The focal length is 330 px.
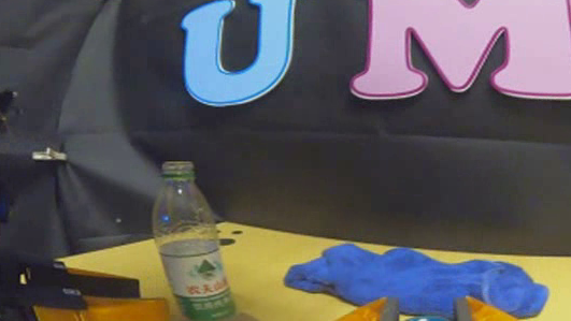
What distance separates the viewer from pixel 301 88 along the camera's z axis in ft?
1.928

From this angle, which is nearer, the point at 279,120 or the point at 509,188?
the point at 509,188

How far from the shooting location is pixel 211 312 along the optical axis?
11.04 inches

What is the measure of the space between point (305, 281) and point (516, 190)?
0.357 metres

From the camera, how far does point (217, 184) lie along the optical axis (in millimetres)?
791

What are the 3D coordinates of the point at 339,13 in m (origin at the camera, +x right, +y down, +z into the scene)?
(0.066, -0.297, 0.518)

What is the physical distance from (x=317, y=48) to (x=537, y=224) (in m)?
0.513

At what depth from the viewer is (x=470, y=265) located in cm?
38.4

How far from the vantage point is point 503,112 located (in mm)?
393

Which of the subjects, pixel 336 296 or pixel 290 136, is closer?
pixel 336 296

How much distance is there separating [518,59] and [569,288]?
1.281 feet

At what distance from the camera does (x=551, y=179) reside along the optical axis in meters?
0.365

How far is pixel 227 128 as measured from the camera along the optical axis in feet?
2.367

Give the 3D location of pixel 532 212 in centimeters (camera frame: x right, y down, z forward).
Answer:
(37.6, 8.8, 39.1)

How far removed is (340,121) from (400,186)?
163 millimetres

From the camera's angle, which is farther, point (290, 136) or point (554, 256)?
point (290, 136)

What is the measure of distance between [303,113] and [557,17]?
0.469 m

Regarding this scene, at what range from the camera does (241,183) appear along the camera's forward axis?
2.429ft

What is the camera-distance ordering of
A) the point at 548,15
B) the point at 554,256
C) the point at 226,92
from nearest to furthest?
the point at 548,15 < the point at 554,256 < the point at 226,92

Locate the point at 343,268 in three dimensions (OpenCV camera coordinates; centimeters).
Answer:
(7.5, 17.1, 42.9)

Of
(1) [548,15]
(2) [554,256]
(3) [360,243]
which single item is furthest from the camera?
(3) [360,243]

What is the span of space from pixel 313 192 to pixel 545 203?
420mm

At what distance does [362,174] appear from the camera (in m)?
0.554
